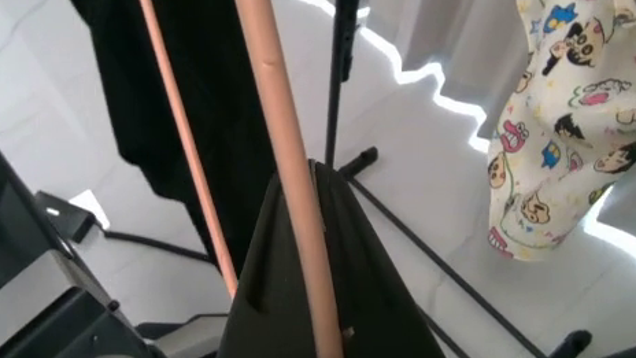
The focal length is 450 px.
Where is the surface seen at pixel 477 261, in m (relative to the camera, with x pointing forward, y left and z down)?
(1.205, -0.414, 0.218)

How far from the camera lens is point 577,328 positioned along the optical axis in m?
1.116

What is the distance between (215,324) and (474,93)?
0.974m

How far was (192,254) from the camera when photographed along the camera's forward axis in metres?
1.167

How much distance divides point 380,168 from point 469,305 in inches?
17.67

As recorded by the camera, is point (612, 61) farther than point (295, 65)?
No

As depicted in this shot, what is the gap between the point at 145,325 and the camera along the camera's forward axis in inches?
35.37

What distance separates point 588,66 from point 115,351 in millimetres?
561

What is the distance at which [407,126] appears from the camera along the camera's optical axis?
139.8 cm

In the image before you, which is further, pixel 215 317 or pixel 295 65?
pixel 295 65

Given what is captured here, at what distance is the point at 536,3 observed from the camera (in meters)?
0.667

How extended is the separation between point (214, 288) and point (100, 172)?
51.1 centimetres

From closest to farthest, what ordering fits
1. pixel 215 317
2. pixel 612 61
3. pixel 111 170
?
pixel 612 61 → pixel 215 317 → pixel 111 170

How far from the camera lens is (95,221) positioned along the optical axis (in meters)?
1.213

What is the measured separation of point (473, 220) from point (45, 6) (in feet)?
5.581

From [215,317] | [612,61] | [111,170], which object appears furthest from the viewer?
[111,170]

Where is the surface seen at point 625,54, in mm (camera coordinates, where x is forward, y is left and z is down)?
(456, -293, -119)

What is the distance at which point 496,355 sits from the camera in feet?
3.586

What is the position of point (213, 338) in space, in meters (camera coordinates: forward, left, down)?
(0.875, 0.216, 0.327)

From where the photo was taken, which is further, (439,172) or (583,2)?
(439,172)

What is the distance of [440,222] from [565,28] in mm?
761

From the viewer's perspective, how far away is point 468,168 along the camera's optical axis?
4.333 feet

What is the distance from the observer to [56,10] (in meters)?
1.573
